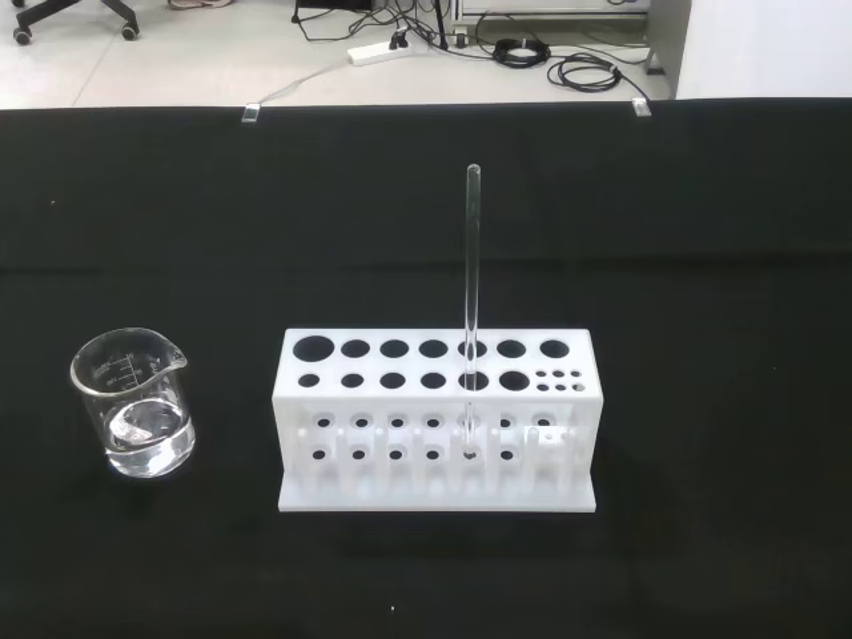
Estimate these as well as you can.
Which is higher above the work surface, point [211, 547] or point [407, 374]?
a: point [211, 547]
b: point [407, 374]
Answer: b: point [407, 374]
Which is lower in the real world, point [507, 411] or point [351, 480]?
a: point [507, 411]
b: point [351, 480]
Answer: b: point [351, 480]
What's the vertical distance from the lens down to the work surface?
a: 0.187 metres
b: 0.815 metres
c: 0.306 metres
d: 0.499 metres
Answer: d: 0.499 metres
